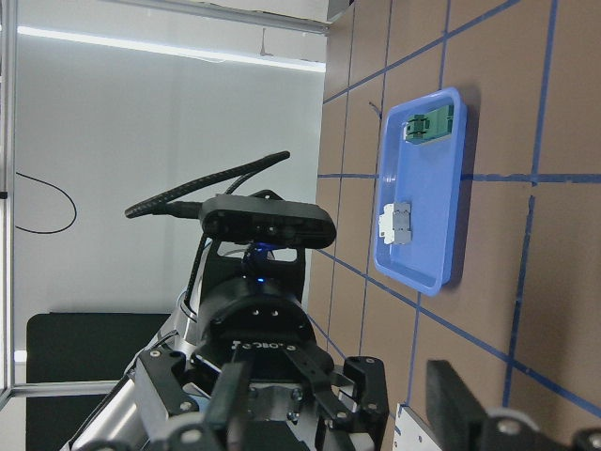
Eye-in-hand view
What's the depth to the surface at (x=547, y=349)? A rough figure will do. Reply in plain English. -> 49 cm or so.
How far back from the lens is the surface at (x=445, y=304)? A rough figure will do. Reply in plain English. -> I'd say 67 cm.
Looking at this photo, what's the depth of the surface at (x=293, y=310)? A rough figure will do. Reply in plain English. -> Somewhere near 27 cm.
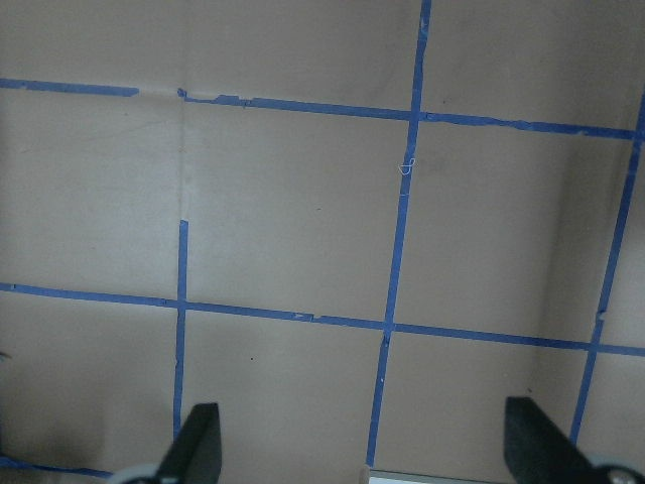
What's the depth to the surface at (x=364, y=345)? A rough figure will do. Reply in plain English. -> 55 cm or so.
How far back from the lens is the surface at (x=585, y=126)? A rough figure will do. Reply in plain English. -> I'd say 49 cm.
Looking at this photo, what's the depth of the surface at (x=121, y=228)? A rough figure will do. Reply in plain English. -> Somewhere near 54 cm.
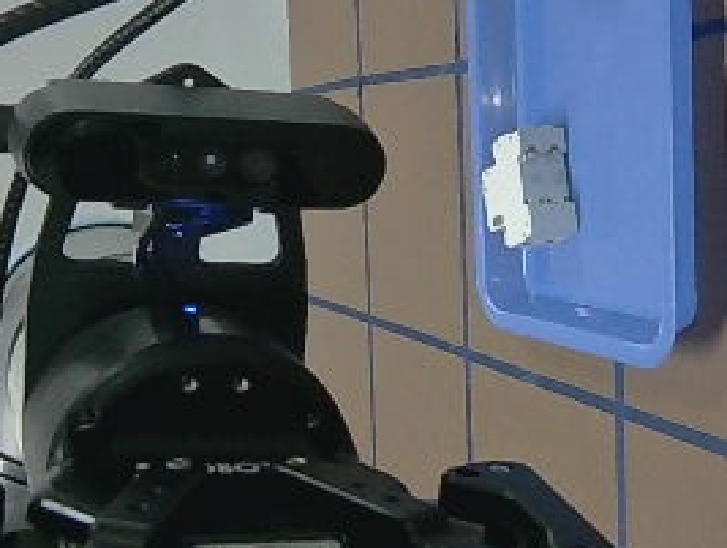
What's the depth to the surface at (x=616, y=429)? A rough figure will do. Reply in plain English. -> 84 cm or so.
How far back from the lens is the surface at (x=605, y=489)? A rough figure will do. Reply in plain English. -> I'd say 85 cm.
Looking at this photo, what's the depth of the surface at (x=20, y=293)? A rough figure will do. Reply in plain English. -> Somewhere near 33 cm.
